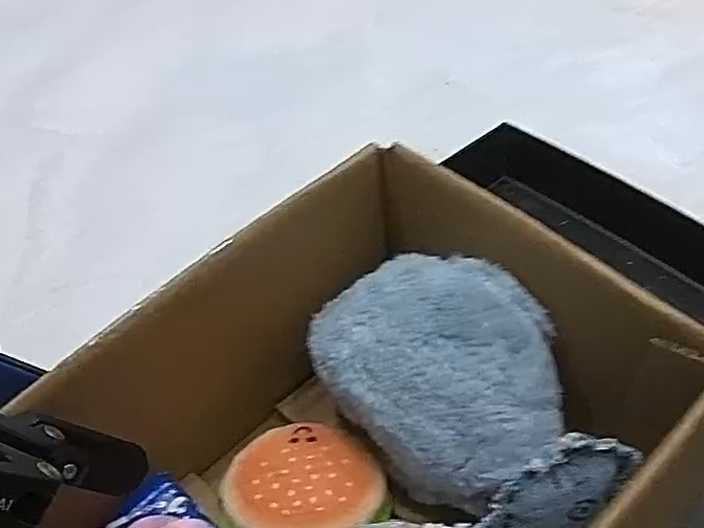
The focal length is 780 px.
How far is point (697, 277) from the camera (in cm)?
35.9
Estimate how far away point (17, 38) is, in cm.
59.0
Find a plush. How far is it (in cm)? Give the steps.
Pixel: (430, 353)
Opposite edges: (390, 472), (553, 354)
Size in the image = sqrt((553 - 390)**2 + (472 - 354)**2) = 201 px
True size ~ 6.8 cm
Distance = focal length * true size / size in the image = 780 * 6.8 / 201 = 26.4 cm
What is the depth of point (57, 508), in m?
0.255
